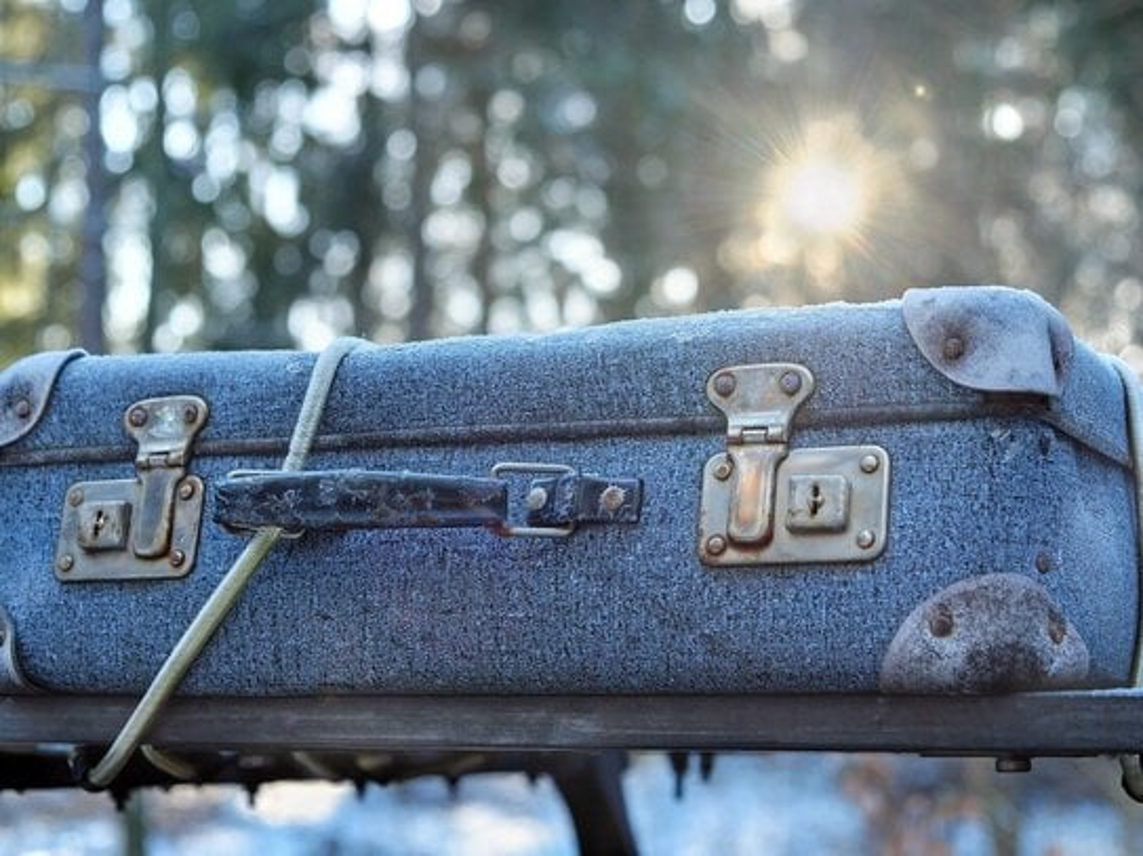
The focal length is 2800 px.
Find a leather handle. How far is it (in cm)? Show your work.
Pixel: (358, 501)
Endpoints: (217, 499), (506, 501)
Size in the image = sqrt((506 - 217)^2 + (501 - 499)^2) = 289 px
True size: about 11.9 cm
Depth = focal length * true size / size in the image = 2800 * 11.9 / 289 = 115.3 cm
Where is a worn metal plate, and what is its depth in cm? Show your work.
Pixel: (790, 514)
Endpoints: (699, 531), (887, 493)
Size in the image = sqrt((887 - 699)^2 + (531 - 493)^2) = 192 px
True size: about 7.7 cm
Depth = focal length * true size / size in the image = 2800 * 7.7 / 192 = 112.3 cm
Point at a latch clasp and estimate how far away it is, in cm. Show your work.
Pixel: (786, 480)
Endpoints: (714, 373), (838, 560)
Size in the image = sqrt((838 - 714)^2 + (560 - 373)^2) = 224 px
True size: about 9.1 cm
Depth = focal length * true size / size in the image = 2800 * 9.1 / 224 = 113.8 cm
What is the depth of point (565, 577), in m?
1.168
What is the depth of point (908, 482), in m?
1.114
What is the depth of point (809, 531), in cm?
112.1
